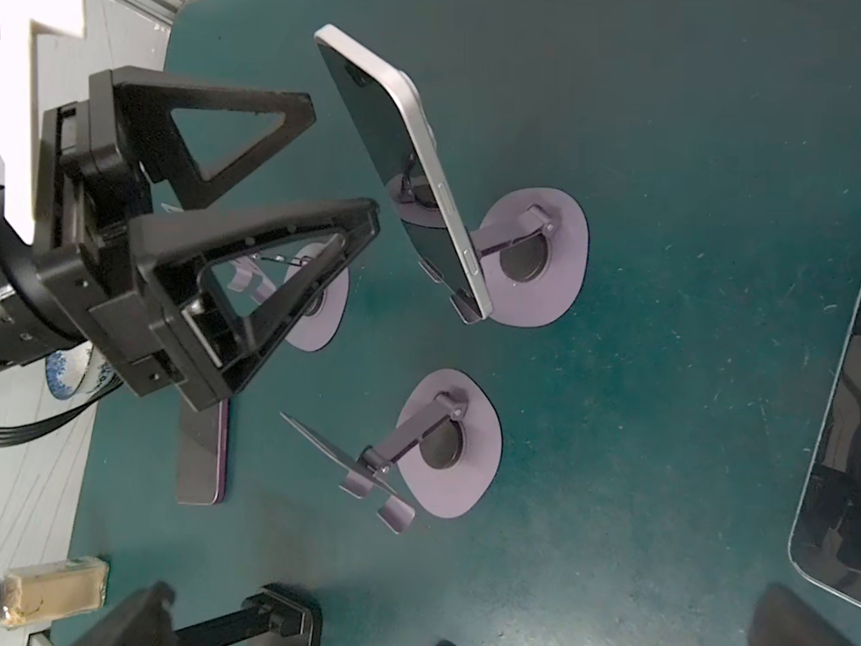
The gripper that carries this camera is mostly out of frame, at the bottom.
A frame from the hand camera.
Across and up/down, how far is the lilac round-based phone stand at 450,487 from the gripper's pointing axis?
0.2cm to the left; 18.9cm down
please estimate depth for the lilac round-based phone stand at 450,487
38.0cm
